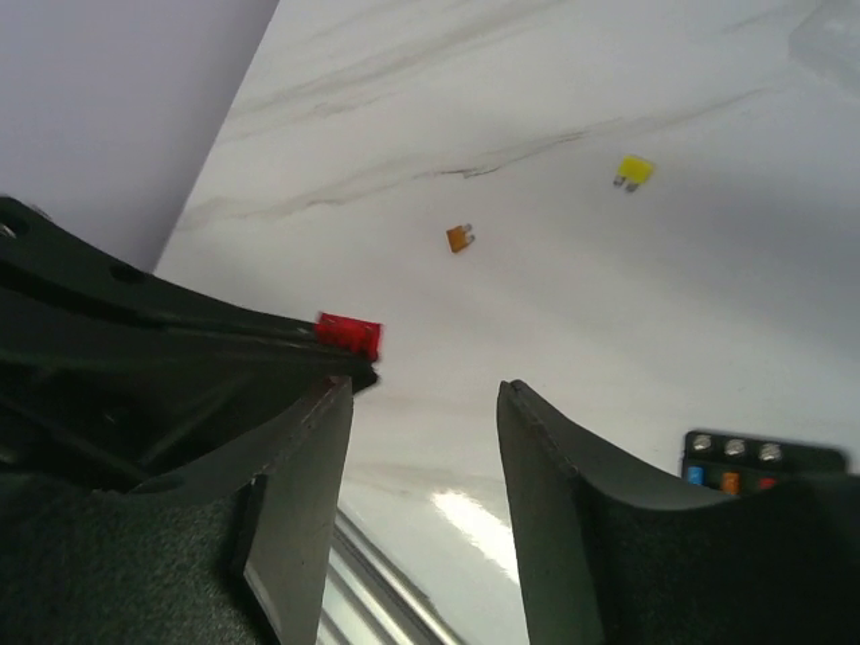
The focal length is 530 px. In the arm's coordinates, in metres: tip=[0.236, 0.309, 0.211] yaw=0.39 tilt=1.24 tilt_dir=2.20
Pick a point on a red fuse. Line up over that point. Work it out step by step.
Red fuse: at (359, 336)
Where the gripper would land: (617, 436)
Error right in the picture ≈ -0.014 m
Error up in the picture ≈ 0.016 m
Picture right, in the arm's axes = (cos(yaw), sin(yaw)) = (cos(0.39), sin(0.39)) = (0.925, 0.380)
Picture up, in the arm's axes = (-sin(yaw), cos(yaw)) = (-0.380, 0.925)
Move = error right * picture right + error up * picture up = -0.014 * (0.925, 0.380) + 0.016 * (-0.380, 0.925) = (-0.019, 0.009) m
Goal = tip + move = (0.236, 0.309) + (-0.019, 0.009) = (0.217, 0.318) m
Distance to move = sqrt((-0.019)^2 + 0.009^2) = 0.021 m
Lined up before moving (within 0.02 m)? 0.021 >= 0.02, so no
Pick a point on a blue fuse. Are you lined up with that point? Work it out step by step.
Blue fuse: at (694, 469)
Where the gripper would land: (617, 436)
Error right in the picture ≈ 0.042 m
Error up in the picture ≈ -0.021 m
Picture right, in the arm's axes = (cos(yaw), sin(yaw)) = (cos(0.39), sin(0.39)) = (0.925, 0.380)
Picture up, in the arm's axes = (-sin(yaw), cos(yaw)) = (-0.380, 0.925)
Move = error right * picture right + error up * picture up = 0.042 * (0.925, 0.380) + (-0.021) * (-0.380, 0.925) = (0.047, -0.003) m
Goal = tip + move = (0.236, 0.309) + (0.047, -0.003) = (0.283, 0.306) m
Distance to move = sqrt(0.047^2 + (-0.003)^2) = 0.047 m
Lined up (within 0.02 m)? 0.047 >= 0.02, so no
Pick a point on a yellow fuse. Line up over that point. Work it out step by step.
Yellow fuse: at (634, 171)
Where the gripper would land: (617, 436)
Error right in the picture ≈ 0.028 m
Error up in the picture ≈ 0.161 m
Picture right, in the arm's axes = (cos(yaw), sin(yaw)) = (cos(0.39), sin(0.39)) = (0.925, 0.380)
Picture up, in the arm's axes = (-sin(yaw), cos(yaw)) = (-0.380, 0.925)
Move = error right * picture right + error up * picture up = 0.028 * (0.925, 0.380) + 0.161 * (-0.380, 0.925) = (-0.035, 0.160) m
Goal = tip + move = (0.236, 0.309) + (-0.035, 0.160) = (0.201, 0.469) m
Distance to move = sqrt((-0.035)^2 + 0.160^2) = 0.164 m
Lined up before moving (within 0.02 m)? 0.164 >= 0.02, so no
